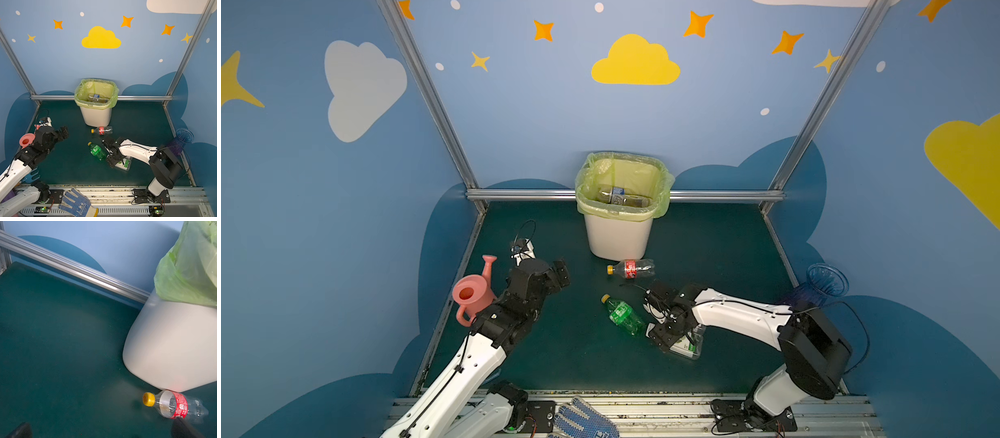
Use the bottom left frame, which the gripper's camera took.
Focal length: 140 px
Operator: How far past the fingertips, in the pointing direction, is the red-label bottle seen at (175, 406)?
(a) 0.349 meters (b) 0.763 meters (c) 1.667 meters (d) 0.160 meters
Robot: d
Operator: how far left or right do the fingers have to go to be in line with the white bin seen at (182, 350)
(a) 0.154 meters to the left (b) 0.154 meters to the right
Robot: b
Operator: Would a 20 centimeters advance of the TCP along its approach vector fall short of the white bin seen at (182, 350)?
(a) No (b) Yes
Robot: a
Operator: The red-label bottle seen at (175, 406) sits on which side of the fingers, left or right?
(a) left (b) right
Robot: b
